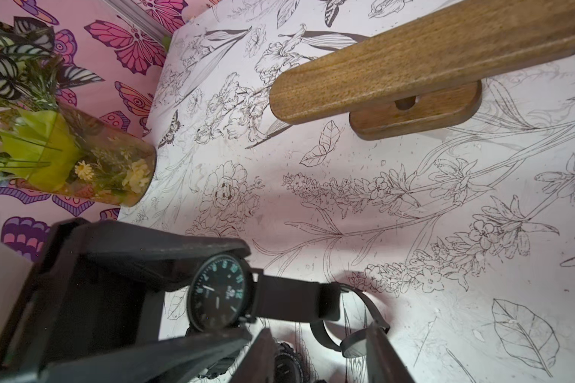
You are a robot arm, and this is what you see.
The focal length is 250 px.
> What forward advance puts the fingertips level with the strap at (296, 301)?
3.9 cm.
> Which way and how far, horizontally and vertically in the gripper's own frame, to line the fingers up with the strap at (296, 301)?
Left by 1.3 cm, then down by 2.2 cm.
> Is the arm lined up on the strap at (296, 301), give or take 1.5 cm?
No.
